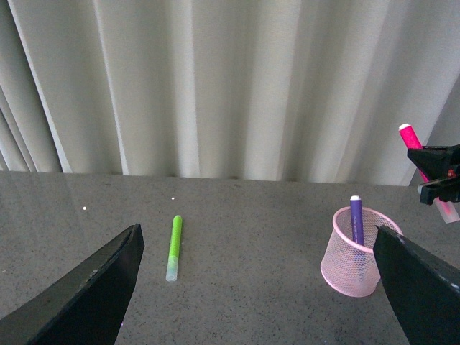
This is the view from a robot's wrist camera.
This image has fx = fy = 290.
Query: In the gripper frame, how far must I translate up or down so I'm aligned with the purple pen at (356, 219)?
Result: Down 0.181 m.
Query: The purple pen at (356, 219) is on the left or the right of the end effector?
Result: Right.
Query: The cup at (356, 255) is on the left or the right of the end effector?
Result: Right.
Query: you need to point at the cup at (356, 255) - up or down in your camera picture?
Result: Down.
